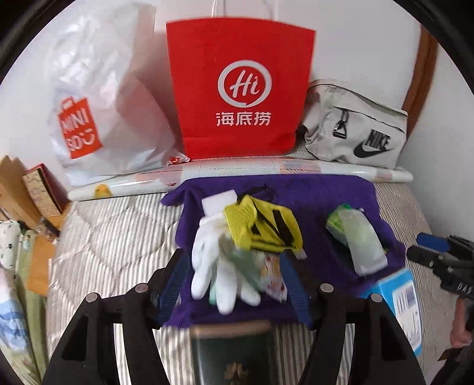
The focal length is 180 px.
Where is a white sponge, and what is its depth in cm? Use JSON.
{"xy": [219, 203], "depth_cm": 24.5}
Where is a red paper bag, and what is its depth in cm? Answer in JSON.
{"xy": [240, 89], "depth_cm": 24.7}
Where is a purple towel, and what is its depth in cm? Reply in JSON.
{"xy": [311, 201], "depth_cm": 29.6}
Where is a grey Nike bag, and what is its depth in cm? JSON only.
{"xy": [355, 127], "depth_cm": 29.2}
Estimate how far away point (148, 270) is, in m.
0.227
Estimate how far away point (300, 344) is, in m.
0.173
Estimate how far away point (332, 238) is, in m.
0.251
